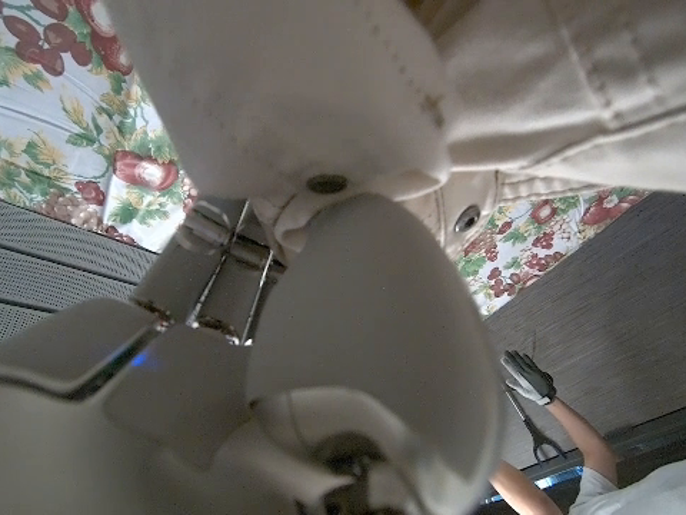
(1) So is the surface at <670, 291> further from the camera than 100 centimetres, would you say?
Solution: yes
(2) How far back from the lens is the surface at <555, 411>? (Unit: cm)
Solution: 142.3 centimetres
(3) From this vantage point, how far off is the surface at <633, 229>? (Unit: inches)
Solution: 65.9 inches
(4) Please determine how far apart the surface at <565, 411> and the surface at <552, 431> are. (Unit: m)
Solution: 0.380 metres
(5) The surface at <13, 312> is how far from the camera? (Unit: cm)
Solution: 89.4 centimetres
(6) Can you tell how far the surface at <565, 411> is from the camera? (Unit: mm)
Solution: 1401 millimetres
